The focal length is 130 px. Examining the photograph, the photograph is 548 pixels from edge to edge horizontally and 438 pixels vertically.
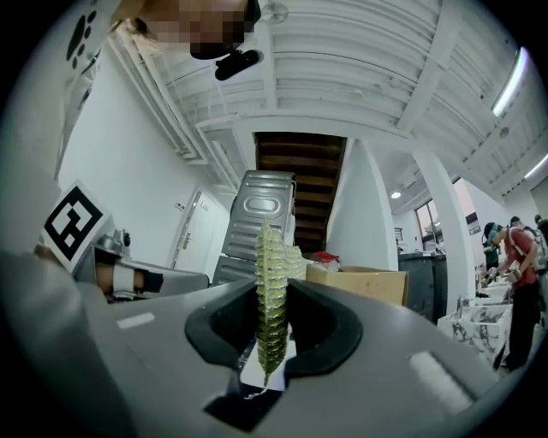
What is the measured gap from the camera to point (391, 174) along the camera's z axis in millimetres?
2225

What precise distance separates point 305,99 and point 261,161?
100.9 cm

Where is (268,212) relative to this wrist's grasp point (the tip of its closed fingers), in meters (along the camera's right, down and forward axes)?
(-0.058, -0.068, 0.927)

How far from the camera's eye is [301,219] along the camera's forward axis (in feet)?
7.66

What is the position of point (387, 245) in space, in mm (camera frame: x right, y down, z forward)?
(845, 235, 797)

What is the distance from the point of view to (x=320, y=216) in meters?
2.15

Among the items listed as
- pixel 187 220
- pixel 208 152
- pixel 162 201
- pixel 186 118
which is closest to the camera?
pixel 186 118

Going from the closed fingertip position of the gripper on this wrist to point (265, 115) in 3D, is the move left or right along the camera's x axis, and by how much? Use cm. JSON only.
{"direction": "left", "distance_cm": 11.4}

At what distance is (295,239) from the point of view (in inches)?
98.70

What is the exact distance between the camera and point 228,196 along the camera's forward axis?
10.441 ft

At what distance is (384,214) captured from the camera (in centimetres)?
89.7

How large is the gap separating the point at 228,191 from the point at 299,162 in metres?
1.82

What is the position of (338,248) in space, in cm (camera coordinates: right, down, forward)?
(94.5, 52.0, 183.0)

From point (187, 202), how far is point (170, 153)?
2.996 feet

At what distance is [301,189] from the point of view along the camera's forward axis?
6.667ft

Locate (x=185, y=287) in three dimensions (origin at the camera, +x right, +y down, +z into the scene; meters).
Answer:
(-0.096, 0.078, 0.109)

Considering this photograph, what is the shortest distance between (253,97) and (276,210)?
143.7 centimetres

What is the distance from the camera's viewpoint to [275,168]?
1914 millimetres

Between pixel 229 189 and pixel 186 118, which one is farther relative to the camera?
pixel 229 189

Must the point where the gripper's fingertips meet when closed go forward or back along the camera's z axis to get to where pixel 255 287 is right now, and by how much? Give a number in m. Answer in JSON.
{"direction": "back", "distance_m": 0.027}

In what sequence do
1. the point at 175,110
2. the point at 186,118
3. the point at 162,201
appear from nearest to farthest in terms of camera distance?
the point at 175,110 < the point at 186,118 < the point at 162,201

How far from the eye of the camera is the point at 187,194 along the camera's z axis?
2133 mm

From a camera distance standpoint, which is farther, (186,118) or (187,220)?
(187,220)

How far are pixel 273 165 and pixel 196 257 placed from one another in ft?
7.98

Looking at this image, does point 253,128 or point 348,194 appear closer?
point 253,128

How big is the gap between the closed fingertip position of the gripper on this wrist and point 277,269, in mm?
28

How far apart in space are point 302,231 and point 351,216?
108.5 centimetres
